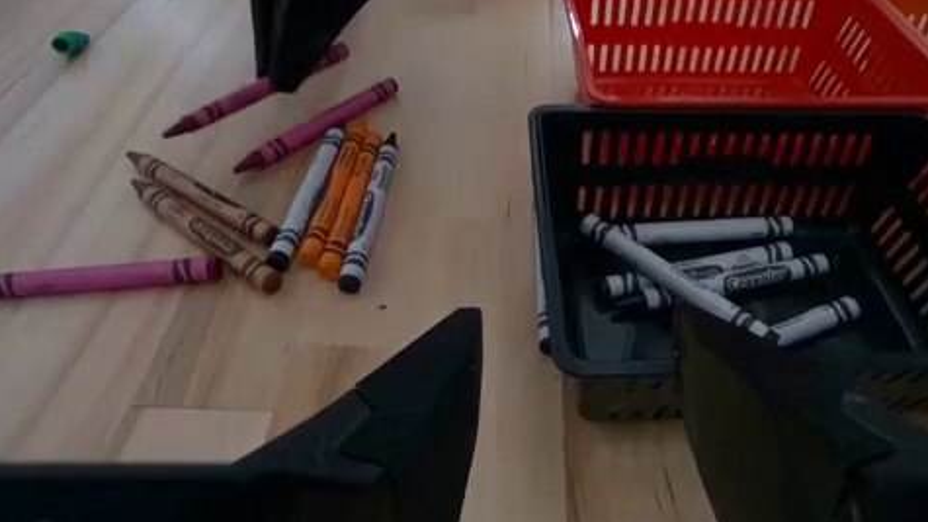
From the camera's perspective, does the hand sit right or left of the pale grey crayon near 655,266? left
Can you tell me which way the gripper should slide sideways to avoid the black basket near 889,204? left
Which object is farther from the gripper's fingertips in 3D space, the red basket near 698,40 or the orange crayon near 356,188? the red basket
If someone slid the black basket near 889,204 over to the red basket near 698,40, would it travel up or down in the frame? up
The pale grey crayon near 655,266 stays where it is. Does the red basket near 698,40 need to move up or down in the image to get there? down
